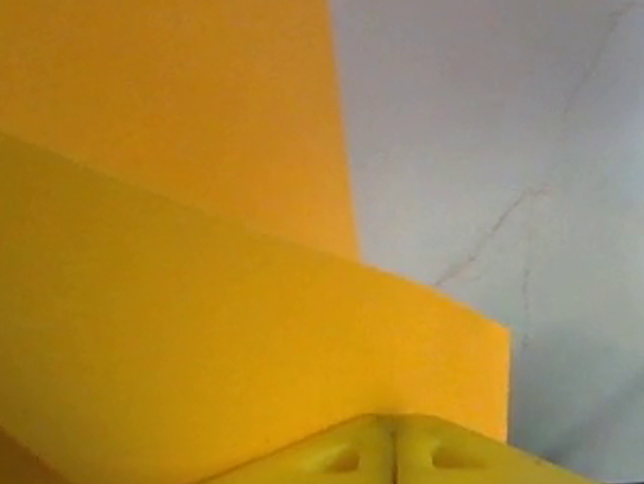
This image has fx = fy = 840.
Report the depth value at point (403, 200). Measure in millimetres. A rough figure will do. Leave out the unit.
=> 139
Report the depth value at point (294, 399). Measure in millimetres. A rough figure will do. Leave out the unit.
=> 88
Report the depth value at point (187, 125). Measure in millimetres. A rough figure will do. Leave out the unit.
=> 101
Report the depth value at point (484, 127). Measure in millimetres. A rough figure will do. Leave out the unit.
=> 153
